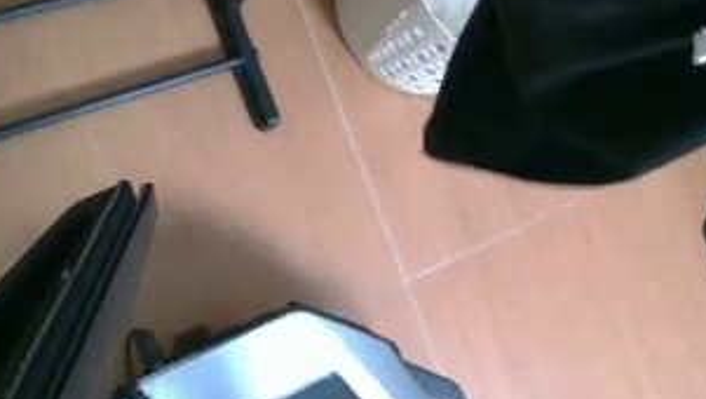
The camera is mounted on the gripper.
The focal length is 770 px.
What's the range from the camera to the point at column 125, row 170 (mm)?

1171 millimeters.

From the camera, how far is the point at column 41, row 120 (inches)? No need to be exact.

44 inches.

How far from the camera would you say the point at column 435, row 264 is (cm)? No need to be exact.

135 centimeters.

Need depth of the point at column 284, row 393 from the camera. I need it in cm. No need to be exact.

100 centimeters.

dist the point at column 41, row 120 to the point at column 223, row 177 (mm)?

279 millimeters.

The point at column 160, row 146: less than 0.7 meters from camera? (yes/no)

No.

